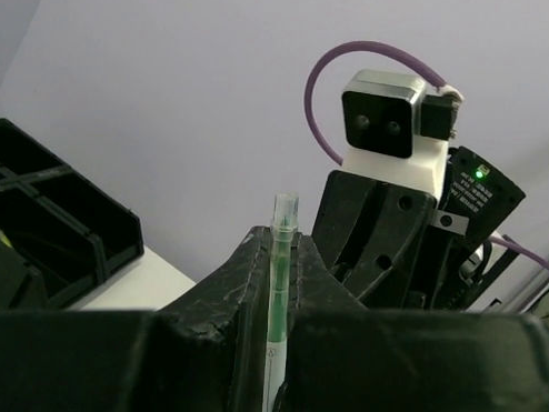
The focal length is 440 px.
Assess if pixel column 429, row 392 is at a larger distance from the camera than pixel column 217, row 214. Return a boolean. false
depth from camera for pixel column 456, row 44 26.8 inches
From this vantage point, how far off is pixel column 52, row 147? 33.9 inches
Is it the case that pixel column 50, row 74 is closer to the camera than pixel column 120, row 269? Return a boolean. false
